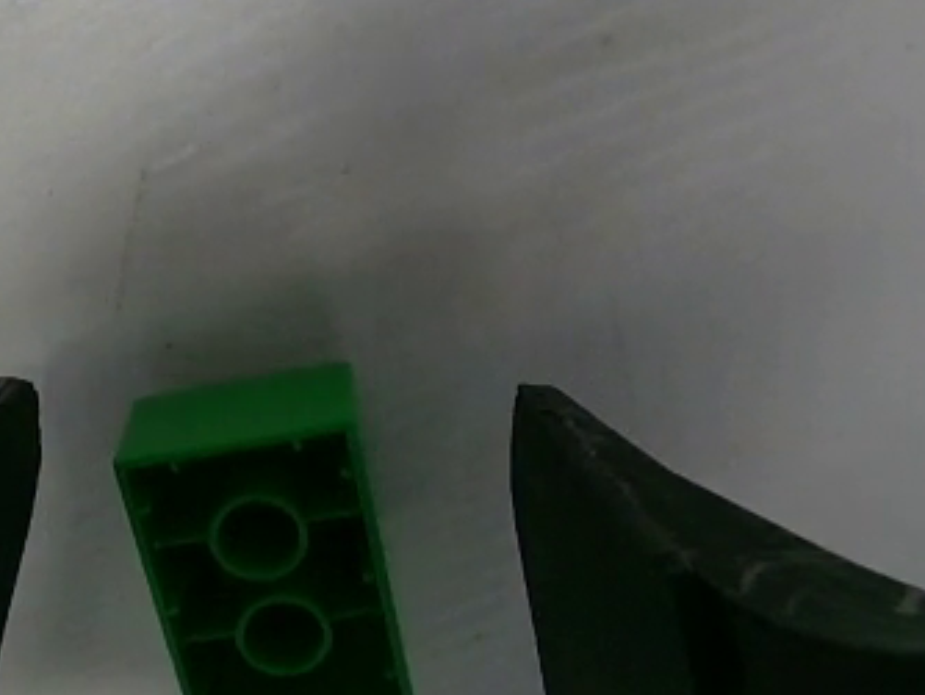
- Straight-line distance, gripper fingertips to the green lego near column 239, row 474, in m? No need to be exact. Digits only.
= 0.01
